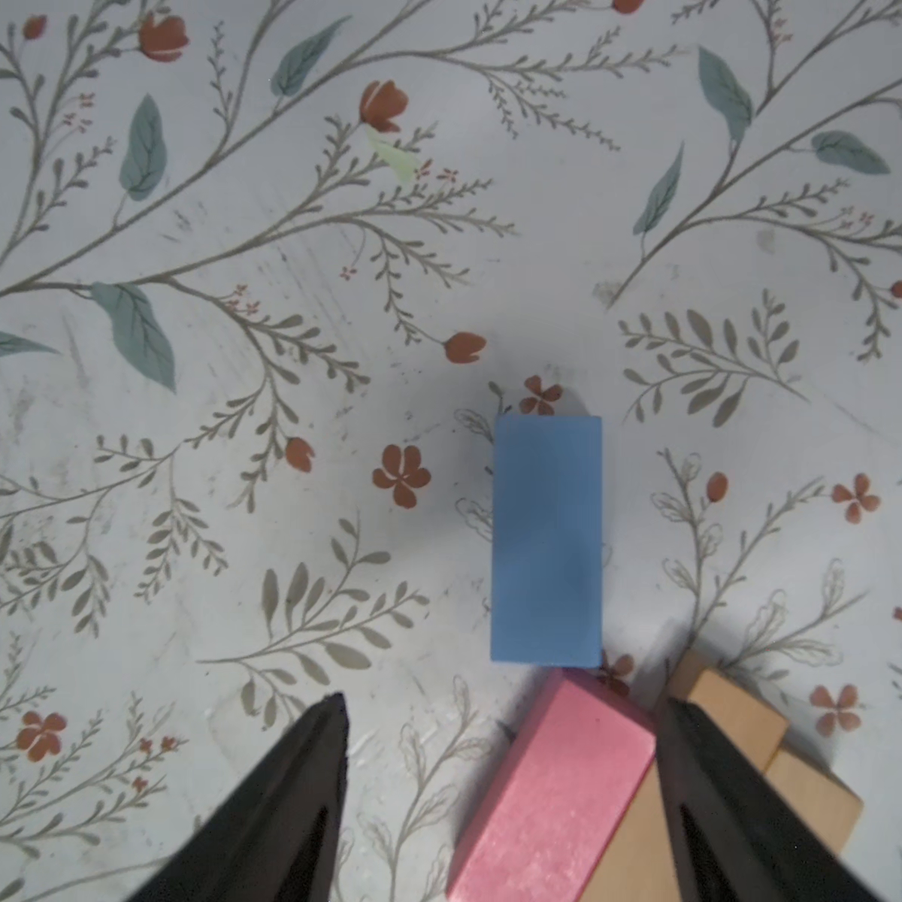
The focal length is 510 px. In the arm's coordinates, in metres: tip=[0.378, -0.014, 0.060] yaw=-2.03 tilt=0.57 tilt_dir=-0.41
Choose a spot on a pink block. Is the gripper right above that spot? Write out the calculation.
Pink block: at (578, 759)
Where the gripper would land: (517, 666)
Gap right in the image ~ 0.016 m
Gap up in the image ~ -0.021 m
Image right, in the arm's axes = (cos(yaw), sin(yaw)) = (cos(-2.03), sin(-2.03)) = (-0.443, -0.896)
Image up, in the arm's axes = (-sin(yaw), cos(yaw)) = (0.896, -0.443)
Move = gap right * image right + gap up * image up = 0.016 * (-0.443, -0.896) + (-0.021) * (0.896, -0.443) = (-0.026, -0.005) m
Goal = tip + move = (0.378, -0.014) + (-0.026, -0.005) = (0.352, -0.019) m
Distance to move = sqrt((-0.026)**2 + (-0.005)**2) = 0.026 m
Lined up (within 0.02 m)? 0.026 >= 0.02, so no
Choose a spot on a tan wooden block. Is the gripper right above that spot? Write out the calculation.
Tan wooden block: at (818, 797)
Where the gripper would land: (517, 666)
Gap right in the image ~ 0.075 m
Gap up in the image ~ -0.029 m
Image right, in the arm's axes = (cos(yaw), sin(yaw)) = (cos(-2.03), sin(-2.03)) = (-0.443, -0.896)
Image up, in the arm's axes = (-sin(yaw), cos(yaw)) = (0.896, -0.443)
Move = gap right * image right + gap up * image up = 0.075 * (-0.443, -0.896) + (-0.029) * (0.896, -0.443) = (-0.059, -0.054) m
Goal = tip + move = (0.378, -0.014) + (-0.059, -0.054) = (0.319, -0.068) m
Distance to move = sqrt((-0.059)**2 + (-0.054)**2) = 0.080 m
Lined up (within 0.02 m)? 0.080 >= 0.02, so no
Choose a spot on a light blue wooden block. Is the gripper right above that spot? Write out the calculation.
Light blue wooden block: at (548, 449)
Where the gripper would land: (517, 666)
Gap right in the image ~ 0.007 m
Gap up in the image ~ 0.053 m
Image right, in the arm's axes = (cos(yaw), sin(yaw)) = (cos(-2.03), sin(-2.03)) = (-0.443, -0.896)
Image up, in the arm's axes = (-sin(yaw), cos(yaw)) = (0.896, -0.443)
Move = gap right * image right + gap up * image up = 0.007 * (-0.443, -0.896) + 0.053 * (0.896, -0.443) = (0.044, -0.030) m
Goal = tip + move = (0.378, -0.014) + (0.044, -0.030) = (0.422, -0.044) m
Distance to move = sqrt(0.044**2 + (-0.030)**2) = 0.053 m
Lined up (within 0.02 m)? 0.053 >= 0.02, so no
